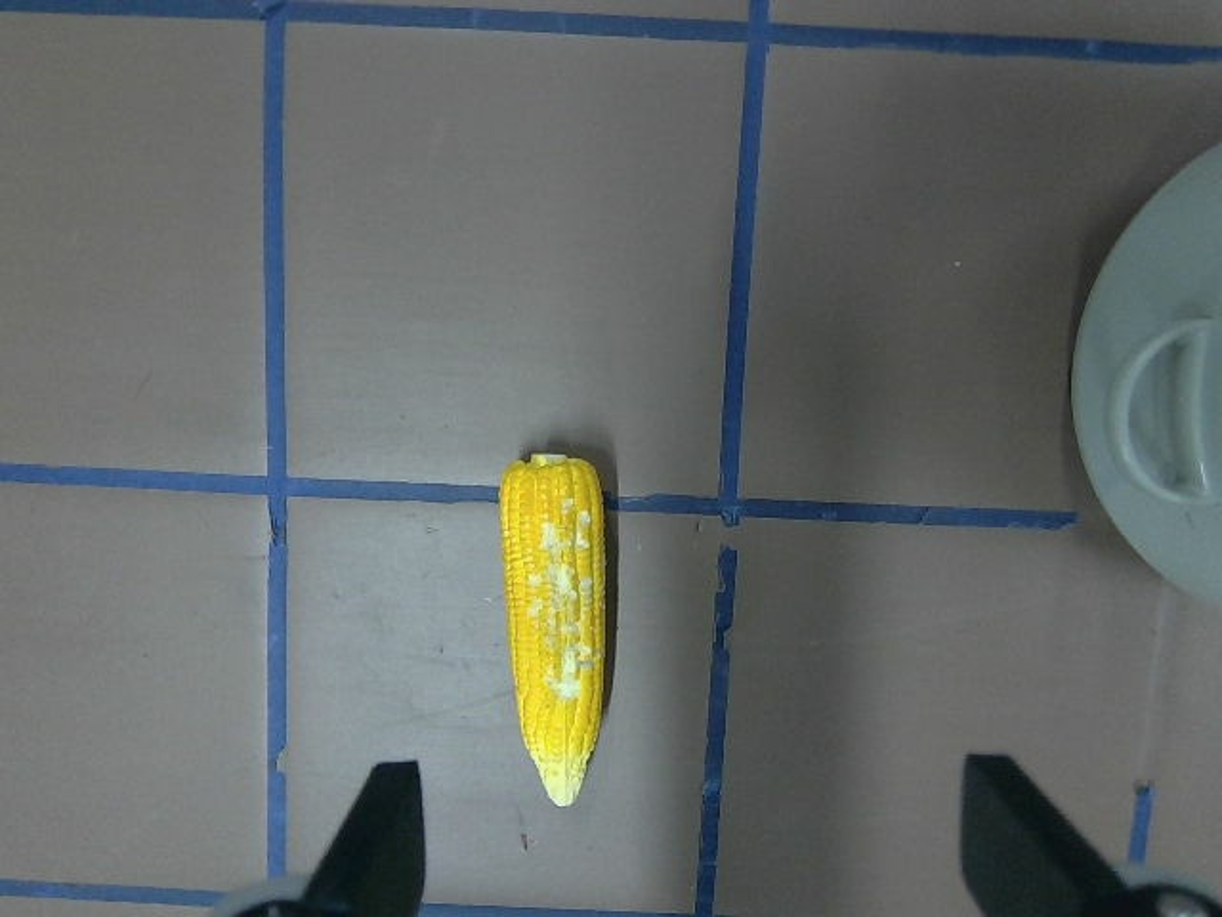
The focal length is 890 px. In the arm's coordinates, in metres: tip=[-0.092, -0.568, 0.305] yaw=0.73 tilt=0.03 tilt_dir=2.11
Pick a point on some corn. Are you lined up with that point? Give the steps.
Corn: pixel (554, 545)
Where the gripper would land: (641, 524)
Gap right in the image ≈ -0.042 m
Gap up in the image ≈ -0.002 m
Image right, in the arm's axes = (cos(yaw), sin(yaw)) = (cos(0.73), sin(0.73)) = (0.745, 0.667)
Image up, in the arm's axes = (-sin(yaw), cos(yaw)) = (-0.667, 0.745)
Move = gap right × image right + gap up × image up = -0.042 × (0.745, 0.667) + (-0.002) × (-0.667, 0.745) = (-0.030, -0.030) m
New position = tip + move = (-0.092, -0.568) + (-0.030, -0.030) = (-0.122, -0.598) m
Distance to move = √((-0.030)² + (-0.030)²) = 0.042 m
Lined up (within 0.02 m)? 0.042 ≥ 0.02, so no
